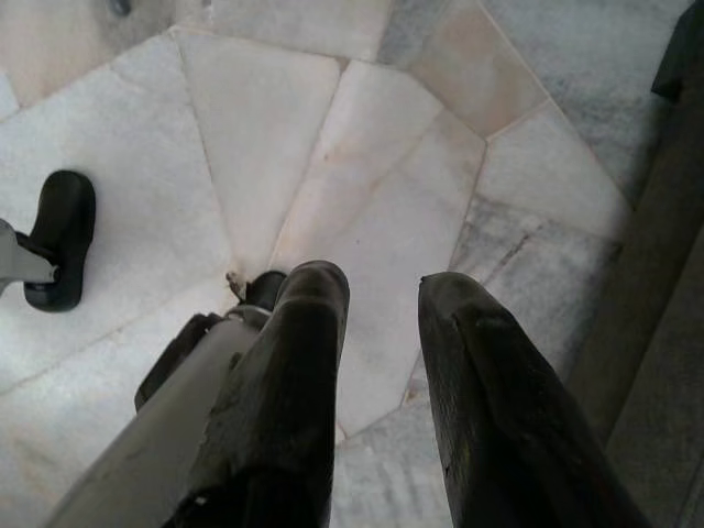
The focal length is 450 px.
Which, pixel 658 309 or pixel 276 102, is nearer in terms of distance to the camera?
pixel 658 309

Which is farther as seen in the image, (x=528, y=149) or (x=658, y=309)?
(x=528, y=149)

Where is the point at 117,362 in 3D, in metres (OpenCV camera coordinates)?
(-0.330, 0.152, 0.630)

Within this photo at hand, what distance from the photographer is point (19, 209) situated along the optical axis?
610 mm

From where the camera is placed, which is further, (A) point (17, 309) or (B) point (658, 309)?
(A) point (17, 309)

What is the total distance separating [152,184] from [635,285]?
0.64 meters

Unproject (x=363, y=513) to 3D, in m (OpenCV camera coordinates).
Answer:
(0.022, 0.391, 0.669)

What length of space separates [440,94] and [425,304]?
601 millimetres

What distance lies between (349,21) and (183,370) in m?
0.56

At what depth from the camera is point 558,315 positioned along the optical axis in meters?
0.67

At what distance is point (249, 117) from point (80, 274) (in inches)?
12.51

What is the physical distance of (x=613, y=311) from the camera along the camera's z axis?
552mm

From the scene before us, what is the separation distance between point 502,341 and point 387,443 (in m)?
0.66

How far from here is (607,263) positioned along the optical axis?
66.7 cm

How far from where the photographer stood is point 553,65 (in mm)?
643

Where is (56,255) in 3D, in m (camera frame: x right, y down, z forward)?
(-0.380, 0.000, 0.576)

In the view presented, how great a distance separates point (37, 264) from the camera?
0.54 meters

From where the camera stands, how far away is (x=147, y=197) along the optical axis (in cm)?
61.6

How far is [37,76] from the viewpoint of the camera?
0.59 m

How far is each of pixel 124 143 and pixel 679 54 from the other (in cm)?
77.6

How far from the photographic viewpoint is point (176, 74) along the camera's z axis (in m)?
0.60
